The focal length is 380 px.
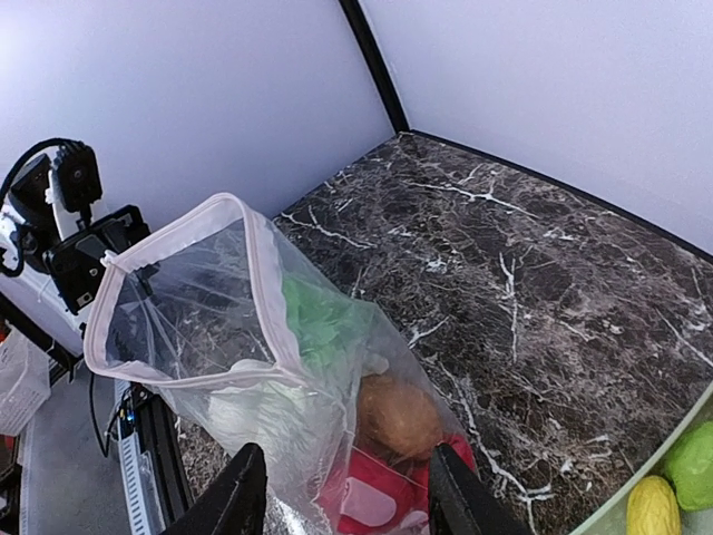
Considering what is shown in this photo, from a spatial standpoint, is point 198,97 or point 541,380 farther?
point 198,97

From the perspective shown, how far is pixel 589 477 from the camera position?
0.876 ft

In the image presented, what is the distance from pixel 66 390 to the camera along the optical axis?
2.284ft

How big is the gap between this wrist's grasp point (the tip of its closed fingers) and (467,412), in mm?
320

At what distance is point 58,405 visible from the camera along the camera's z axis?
66.8 cm

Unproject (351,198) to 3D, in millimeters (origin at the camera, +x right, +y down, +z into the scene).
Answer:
(10, -136, 742)

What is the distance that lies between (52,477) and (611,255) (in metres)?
1.022

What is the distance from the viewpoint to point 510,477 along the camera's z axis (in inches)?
11.93

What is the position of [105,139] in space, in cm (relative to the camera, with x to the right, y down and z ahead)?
(-46.5, -24.7, 60.6)

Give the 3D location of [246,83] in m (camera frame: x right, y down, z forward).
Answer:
(-0.204, -0.378, 0.701)

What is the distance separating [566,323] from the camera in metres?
0.387

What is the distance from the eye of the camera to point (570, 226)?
1.552 feet

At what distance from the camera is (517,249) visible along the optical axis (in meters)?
0.490

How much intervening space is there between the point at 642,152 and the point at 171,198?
2.724 ft

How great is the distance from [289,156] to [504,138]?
1.494ft

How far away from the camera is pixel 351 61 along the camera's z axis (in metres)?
0.787

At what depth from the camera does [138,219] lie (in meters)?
0.318

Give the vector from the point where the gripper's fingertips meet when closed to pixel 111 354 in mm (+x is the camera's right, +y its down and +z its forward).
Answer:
(-134, -3, 92)

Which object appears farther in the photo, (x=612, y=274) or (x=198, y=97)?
(x=198, y=97)

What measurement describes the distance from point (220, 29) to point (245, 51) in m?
0.072

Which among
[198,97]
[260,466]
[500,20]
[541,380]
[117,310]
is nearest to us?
[260,466]

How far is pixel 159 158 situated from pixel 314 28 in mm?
427

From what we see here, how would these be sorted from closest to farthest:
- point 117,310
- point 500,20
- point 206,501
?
point 206,501 → point 117,310 → point 500,20

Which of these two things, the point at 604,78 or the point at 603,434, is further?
the point at 604,78

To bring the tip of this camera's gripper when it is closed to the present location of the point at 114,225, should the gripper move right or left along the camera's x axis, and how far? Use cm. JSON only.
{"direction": "left", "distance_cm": 19.6}

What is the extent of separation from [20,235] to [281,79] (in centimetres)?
59.2

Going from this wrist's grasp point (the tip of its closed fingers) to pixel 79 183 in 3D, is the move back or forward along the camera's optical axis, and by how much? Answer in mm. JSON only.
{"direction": "forward", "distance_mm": 147}
